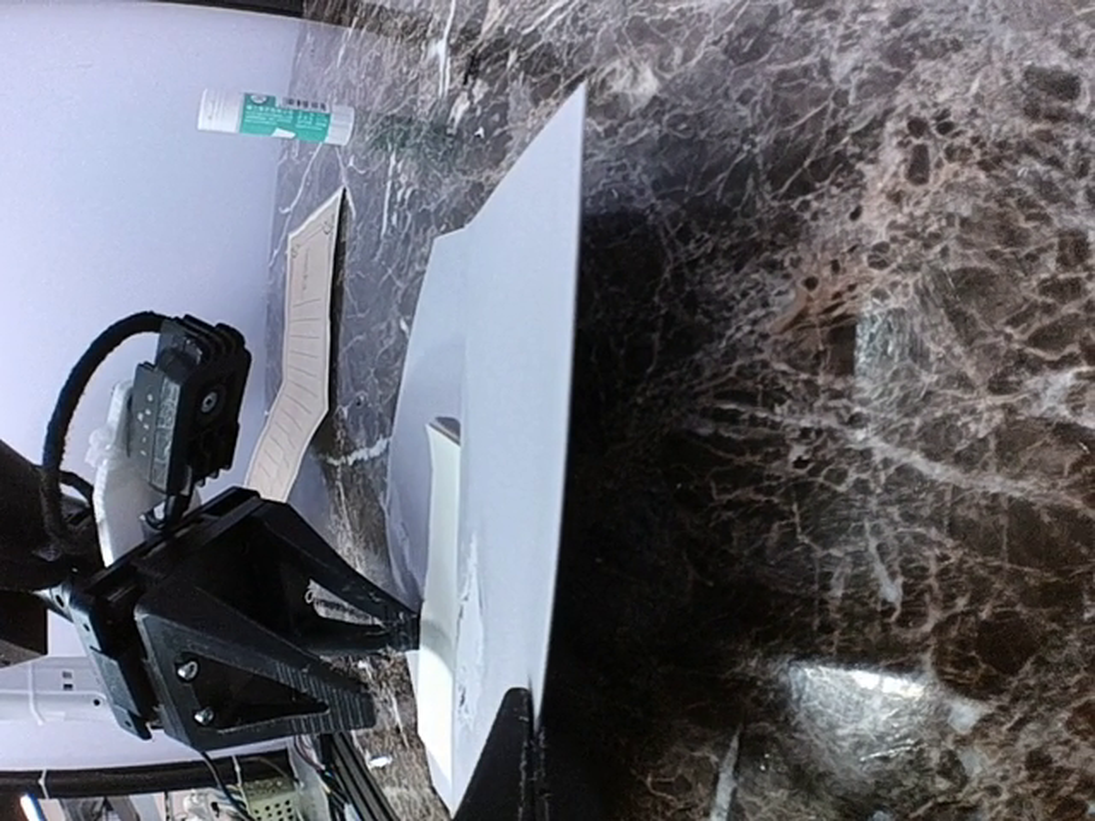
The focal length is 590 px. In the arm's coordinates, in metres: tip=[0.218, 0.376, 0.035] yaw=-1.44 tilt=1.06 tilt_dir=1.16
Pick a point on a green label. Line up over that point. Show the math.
Green label: at (301, 120)
Going straight down, the gripper lands at: (646, 671)
Error right in the image ≈ -0.221 m
Error up in the image ≈ 0.218 m
Image right, in the arm's axes = (cos(yaw), sin(yaw)) = (cos(-1.44), sin(-1.44)) = (0.130, -0.991)
Image up, in the arm's axes = (-sin(yaw), cos(yaw)) = (0.991, 0.130)
Move = error right × image right + error up × image up = -0.221 × (0.130, -0.991) + 0.218 × (0.991, 0.130) = (0.187, 0.247) m
Goal = tip + move = (0.218, 0.376) + (0.187, 0.247) = (0.405, 0.623) m
Length of the move = √(0.187² + 0.247²) = 0.310 m
Already lined up (within 0.02 m)? 0.310 ≥ 0.02, so no
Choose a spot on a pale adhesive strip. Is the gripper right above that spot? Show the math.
Pale adhesive strip: at (313, 366)
Going straight down, the gripper lands at: (646, 671)
Error right in the image ≈ -0.287 m
Error up in the image ≈ 0.086 m
Image right, in the arm's axes = (cos(yaw), sin(yaw)) = (cos(-1.44), sin(-1.44)) = (0.130, -0.991)
Image up, in the arm's axes = (-sin(yaw), cos(yaw)) = (0.991, 0.130)
Move = error right × image right + error up × image up = -0.287 × (0.130, -0.991) + 0.086 × (0.991, 0.130) = (0.048, 0.296) m
Goal = tip + move = (0.218, 0.376) + (0.048, 0.296) = (0.266, 0.672) m
Length of the move = √(0.048² + 0.296²) = 0.300 m
Lined up (within 0.02 m)? 0.300 ≥ 0.02, so no
